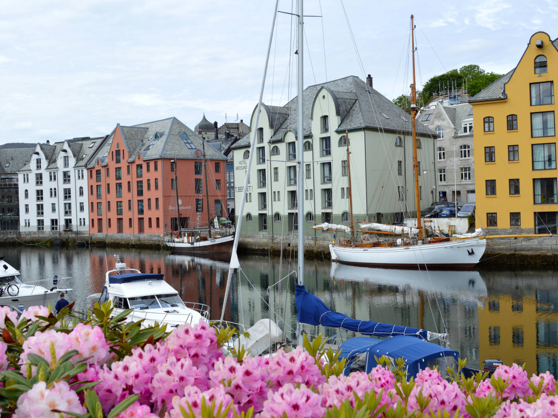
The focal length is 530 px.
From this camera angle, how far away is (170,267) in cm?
4813

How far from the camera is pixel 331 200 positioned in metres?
54.6

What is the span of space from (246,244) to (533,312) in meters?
36.2

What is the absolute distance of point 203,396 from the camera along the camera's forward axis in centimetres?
266

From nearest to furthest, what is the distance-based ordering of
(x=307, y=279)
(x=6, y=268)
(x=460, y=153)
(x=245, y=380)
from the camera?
(x=245, y=380)
(x=6, y=268)
(x=307, y=279)
(x=460, y=153)

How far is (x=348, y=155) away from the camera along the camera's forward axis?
4704 cm

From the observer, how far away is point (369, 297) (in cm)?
3076

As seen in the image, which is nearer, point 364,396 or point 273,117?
point 364,396

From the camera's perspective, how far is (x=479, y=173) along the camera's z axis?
44.3 meters

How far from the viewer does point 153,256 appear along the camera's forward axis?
2324 inches

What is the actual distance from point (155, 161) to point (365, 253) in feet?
123

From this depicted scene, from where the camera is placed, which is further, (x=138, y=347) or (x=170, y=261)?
(x=170, y=261)

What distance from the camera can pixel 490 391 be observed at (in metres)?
3.41

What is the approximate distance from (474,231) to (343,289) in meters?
16.4

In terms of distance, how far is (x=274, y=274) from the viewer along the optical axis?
42030 mm

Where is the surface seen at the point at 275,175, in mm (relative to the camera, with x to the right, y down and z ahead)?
(-424, -3685, 58907)

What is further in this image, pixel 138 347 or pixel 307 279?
pixel 307 279

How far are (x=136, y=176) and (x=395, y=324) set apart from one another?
55470 millimetres

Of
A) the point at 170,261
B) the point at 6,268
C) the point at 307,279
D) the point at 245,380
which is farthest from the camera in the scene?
the point at 170,261

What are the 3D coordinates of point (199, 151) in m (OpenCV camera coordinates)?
(-11.02, -7.94, 73.40)

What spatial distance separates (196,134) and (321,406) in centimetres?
7581

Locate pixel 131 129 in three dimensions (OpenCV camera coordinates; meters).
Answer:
(-21.79, -11.71, 77.92)

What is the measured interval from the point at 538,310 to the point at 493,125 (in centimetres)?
2227
